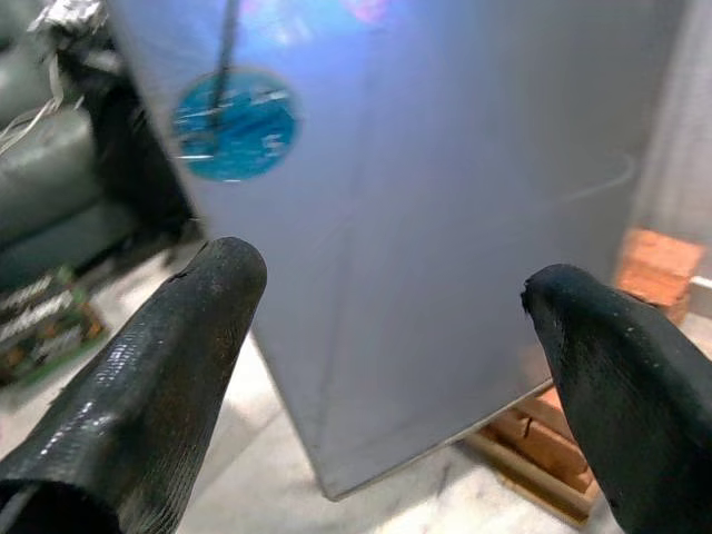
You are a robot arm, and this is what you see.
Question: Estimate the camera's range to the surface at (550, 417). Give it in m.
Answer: 0.674

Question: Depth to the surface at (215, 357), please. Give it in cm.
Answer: 7.6

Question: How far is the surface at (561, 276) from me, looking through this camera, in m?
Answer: 0.092

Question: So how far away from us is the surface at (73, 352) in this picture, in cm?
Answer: 121.9

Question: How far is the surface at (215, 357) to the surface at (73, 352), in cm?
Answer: 139.1

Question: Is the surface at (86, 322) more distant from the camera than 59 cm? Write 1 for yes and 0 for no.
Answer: 1

